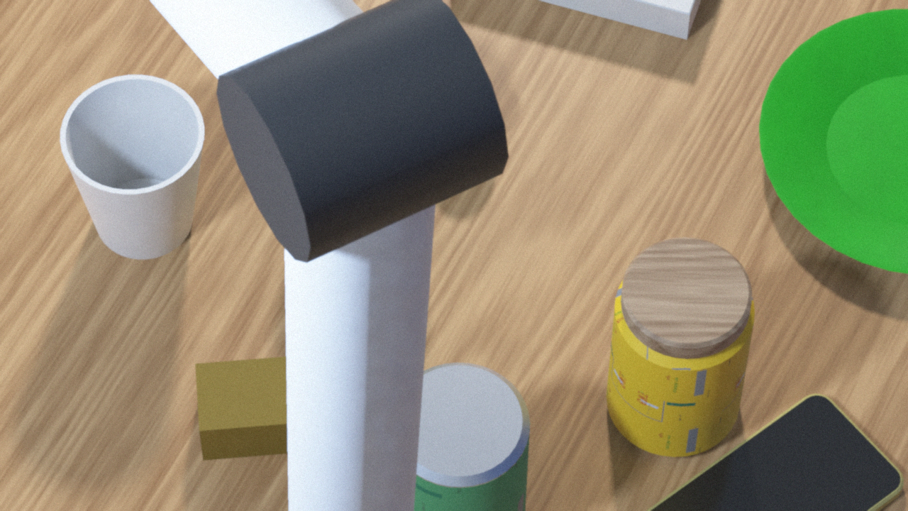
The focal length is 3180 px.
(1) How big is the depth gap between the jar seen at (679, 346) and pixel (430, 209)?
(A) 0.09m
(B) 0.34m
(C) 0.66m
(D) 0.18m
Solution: C
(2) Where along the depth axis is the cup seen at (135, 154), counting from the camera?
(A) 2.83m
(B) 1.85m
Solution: B
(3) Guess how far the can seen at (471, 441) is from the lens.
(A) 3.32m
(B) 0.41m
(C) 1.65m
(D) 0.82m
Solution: C
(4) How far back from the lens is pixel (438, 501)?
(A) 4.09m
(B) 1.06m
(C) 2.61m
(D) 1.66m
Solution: D
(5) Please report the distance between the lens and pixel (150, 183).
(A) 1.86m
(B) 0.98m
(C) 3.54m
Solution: A
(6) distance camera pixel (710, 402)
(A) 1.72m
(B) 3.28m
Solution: A
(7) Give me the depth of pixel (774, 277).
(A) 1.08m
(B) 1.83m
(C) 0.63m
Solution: B
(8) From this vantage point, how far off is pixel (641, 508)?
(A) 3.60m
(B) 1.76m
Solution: B
